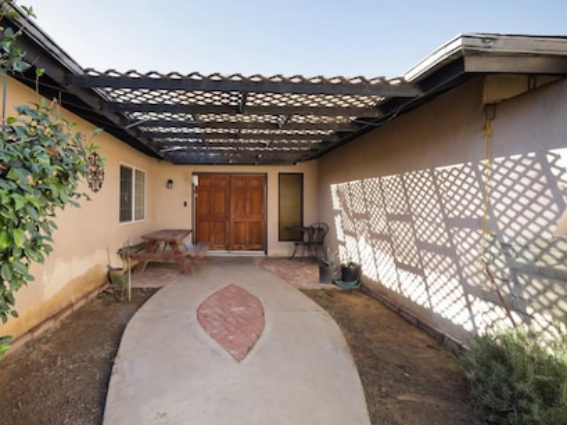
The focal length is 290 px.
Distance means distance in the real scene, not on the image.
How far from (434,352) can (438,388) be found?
688mm

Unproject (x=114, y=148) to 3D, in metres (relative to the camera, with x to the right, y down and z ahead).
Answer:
(-3.23, -1.21, 4.76)

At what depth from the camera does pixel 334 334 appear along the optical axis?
337cm

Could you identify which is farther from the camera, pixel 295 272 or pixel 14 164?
pixel 295 272

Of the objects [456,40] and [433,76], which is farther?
[433,76]

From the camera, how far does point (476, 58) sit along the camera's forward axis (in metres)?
2.70

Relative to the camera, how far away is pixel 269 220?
7.94 meters

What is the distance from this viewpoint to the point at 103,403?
2.04 m

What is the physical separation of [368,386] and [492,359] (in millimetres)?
990

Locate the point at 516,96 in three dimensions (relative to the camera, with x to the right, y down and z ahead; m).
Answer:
(2.01, -1.07, 3.05)

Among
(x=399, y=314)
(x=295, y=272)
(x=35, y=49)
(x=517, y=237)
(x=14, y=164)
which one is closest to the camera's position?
(x=14, y=164)

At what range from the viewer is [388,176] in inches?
194

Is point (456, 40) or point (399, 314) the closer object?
point (456, 40)

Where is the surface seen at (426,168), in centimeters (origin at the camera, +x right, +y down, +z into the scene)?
(172, -59, 411)

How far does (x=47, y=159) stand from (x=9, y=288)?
2.51 feet

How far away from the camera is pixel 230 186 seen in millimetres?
7836

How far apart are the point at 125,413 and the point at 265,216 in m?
6.19

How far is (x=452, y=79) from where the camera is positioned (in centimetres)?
293

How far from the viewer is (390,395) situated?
2606 mm

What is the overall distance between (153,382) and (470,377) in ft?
8.33

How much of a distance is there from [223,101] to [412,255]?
10.7 feet

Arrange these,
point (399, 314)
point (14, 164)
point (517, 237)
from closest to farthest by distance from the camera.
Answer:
1. point (14, 164)
2. point (517, 237)
3. point (399, 314)

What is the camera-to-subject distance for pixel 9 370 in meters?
2.15
